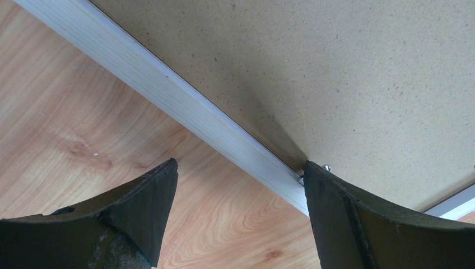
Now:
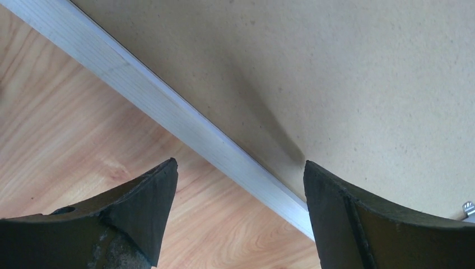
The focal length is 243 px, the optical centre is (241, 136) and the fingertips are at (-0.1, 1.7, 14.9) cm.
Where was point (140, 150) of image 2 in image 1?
[98, 119]
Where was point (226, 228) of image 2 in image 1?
[207, 207]
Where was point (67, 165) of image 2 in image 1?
[19, 140]
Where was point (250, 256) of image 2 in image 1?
[239, 239]
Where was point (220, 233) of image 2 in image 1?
[202, 213]
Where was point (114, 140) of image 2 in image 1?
[66, 109]
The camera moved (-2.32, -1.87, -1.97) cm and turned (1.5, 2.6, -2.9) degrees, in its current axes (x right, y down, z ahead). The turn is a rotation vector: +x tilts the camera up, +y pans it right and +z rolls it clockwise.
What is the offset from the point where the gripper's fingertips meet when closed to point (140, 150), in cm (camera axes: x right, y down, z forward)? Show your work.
Match in image 1: (98, 119)
Lens distortion: small
Without the rotation = (98, 119) rotated by (-1.5, -2.6, 2.9) degrees = (84, 117)
Disparity in x = 84 - 140 = -56 px
Pixels from centre = 84 - 241 = -157 px
Depth = (focal length * move right - pixels from centre * move ahead) / disparity = (243 * (-2.32) - (-157) * (-1.97)) / (-56) = (-563.76 - 309.29) / (-56) = -873.05 / (-56) = 15.6 cm
Right of the camera = (x - centre x) * depth / focal length = (140 - 241) * 15.6 / 243 = -6.5 cm
Down from the camera = (y - centre y) * depth / focal length = (150 - 136) * 15.6 / 243 = 0.9 cm
From the fingertips = (right, down, depth) - fingertips = (-6.5, 0.9, 15.6) - (-0.1, 1.7, 14.9) = (-6.4, -0.8, 0.7) cm
Is that point where the fingertips would close? no
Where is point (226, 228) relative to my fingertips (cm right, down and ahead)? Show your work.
Match in image 1: (207, 207)
Lens distortion: small
Without the rotation = (207, 207) rotated by (-1.5, -2.6, 2.9) degrees = (192, 212)
Disparity in x = 192 - 226 = -34 px
Pixels from centre = 192 - 241 = -49 px
Depth = (focal length * move right - pixels from centre * move ahead) / disparity = (243 * (-2.32) - (-49) * (-1.97)) / (-34) = (-563.76 - 96.53) / (-34) = -660.29 / (-34) = 19.4 cm
Right of the camera = (x - centre x) * depth / focal length = (226 - 241) * 19.4 / 243 = -1.2 cm
Down from the camera = (y - centre y) * depth / focal length = (228 - 136) * 19.4 / 243 = 7.3 cm
From the fingertips = (right, down, depth) - fingertips = (-1.2, 7.3, 19.4) - (-0.1, 1.7, 14.9) = (-1.1, 5.6, 4.5) cm
Is that point where the fingertips would close? no
